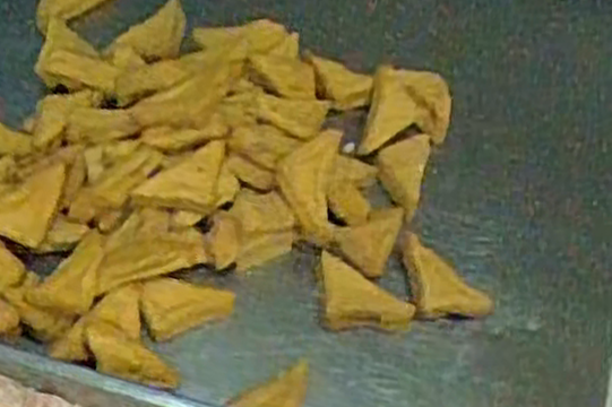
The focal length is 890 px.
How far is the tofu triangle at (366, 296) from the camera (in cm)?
68.5
